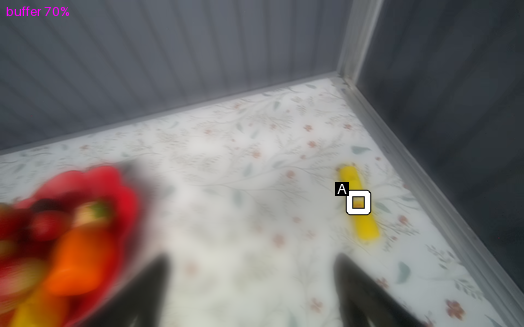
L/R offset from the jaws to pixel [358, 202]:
15 cm right
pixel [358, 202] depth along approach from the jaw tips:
14 cm
